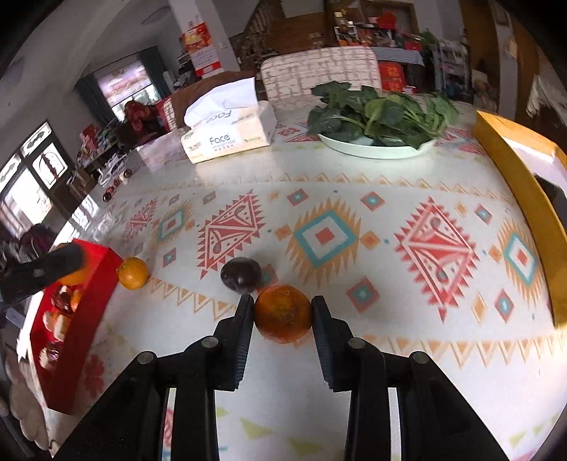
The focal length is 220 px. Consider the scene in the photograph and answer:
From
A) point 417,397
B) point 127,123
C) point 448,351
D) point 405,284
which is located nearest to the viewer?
point 417,397

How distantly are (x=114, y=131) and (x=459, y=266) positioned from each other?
3.941 metres

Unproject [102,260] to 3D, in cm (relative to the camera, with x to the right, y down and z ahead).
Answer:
(-20.0, 1.8, 18.6)

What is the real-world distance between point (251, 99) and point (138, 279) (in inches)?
10.82

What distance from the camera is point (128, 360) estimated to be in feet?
0.456

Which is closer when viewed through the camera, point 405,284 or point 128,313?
point 405,284

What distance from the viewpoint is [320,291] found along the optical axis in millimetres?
140

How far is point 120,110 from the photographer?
3535 mm

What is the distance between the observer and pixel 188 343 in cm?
13.9

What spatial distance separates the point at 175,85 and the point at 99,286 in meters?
3.113

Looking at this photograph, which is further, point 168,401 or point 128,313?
point 128,313

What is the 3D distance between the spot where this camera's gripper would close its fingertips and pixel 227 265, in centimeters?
4.7

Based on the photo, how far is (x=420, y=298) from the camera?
0.115 m

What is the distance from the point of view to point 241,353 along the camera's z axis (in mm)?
80

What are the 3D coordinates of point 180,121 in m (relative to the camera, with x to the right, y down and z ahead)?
(-0.439, -0.543, 0.772)

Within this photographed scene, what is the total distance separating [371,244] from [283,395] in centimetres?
11.8

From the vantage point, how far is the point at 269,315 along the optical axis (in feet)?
0.350

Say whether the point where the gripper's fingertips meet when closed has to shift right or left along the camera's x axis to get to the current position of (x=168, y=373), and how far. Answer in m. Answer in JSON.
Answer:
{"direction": "left", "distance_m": 0.043}

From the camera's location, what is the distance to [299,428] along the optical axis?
0.289ft

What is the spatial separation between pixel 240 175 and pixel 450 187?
24.1cm

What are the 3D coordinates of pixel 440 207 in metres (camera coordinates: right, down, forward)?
(0.140, -0.033, 0.150)

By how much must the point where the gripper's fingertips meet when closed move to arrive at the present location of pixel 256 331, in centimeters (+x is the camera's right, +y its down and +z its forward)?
(-1.7, 2.0, 0.5)

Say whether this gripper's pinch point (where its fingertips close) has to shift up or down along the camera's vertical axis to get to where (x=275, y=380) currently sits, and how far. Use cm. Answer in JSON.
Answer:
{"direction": "down", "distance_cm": 4.3}

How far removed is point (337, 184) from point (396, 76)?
1982 mm

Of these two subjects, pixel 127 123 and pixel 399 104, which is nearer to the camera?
pixel 399 104

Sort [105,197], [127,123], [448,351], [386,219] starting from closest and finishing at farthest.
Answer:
[448,351]
[386,219]
[105,197]
[127,123]

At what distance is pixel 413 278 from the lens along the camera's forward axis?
0.124 meters
